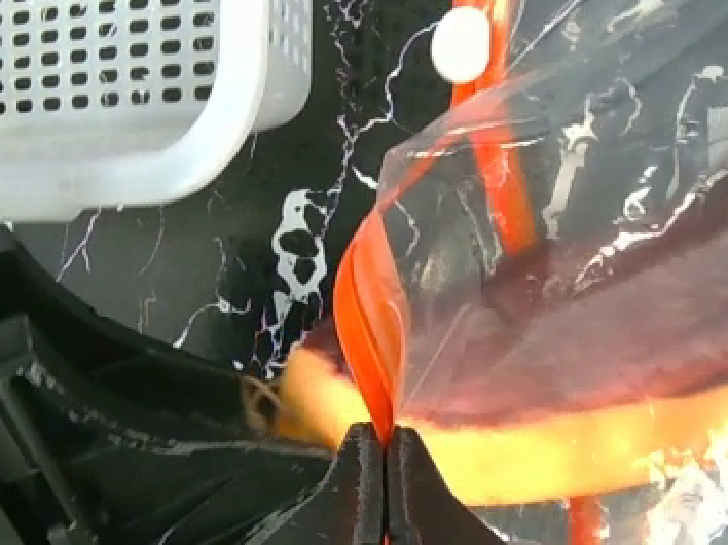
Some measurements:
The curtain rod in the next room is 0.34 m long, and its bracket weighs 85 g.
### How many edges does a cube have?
12 edges

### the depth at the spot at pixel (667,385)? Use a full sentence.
The camera is separated from the spot at pixel (667,385) by 242 mm.

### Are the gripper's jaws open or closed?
Closed on the orange edge

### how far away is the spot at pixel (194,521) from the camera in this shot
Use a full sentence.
The camera is separated from the spot at pixel (194,521) by 238 mm.

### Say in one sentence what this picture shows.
A dark gripper is holding the orange edge of a clear plastic bag or pouch over a black surface with white marble-like veins.

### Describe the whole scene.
A black surface with white veins, like marble, lies under a clear plastic item with orange trim, which a dark gripper is pinching by its edge. Something dark reddish with a bright yellow-orange border shows beneath or through the plastic. A white plastic basket with rows of holes sits at the upper left, and a black object fills the lower left.

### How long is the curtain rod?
0.34 m

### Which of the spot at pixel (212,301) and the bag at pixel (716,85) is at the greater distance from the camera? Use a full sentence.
Of the spot at pixel (212,301) and the bag at pixel (716,85), the camera is farther from the spot at pixel (212,301).

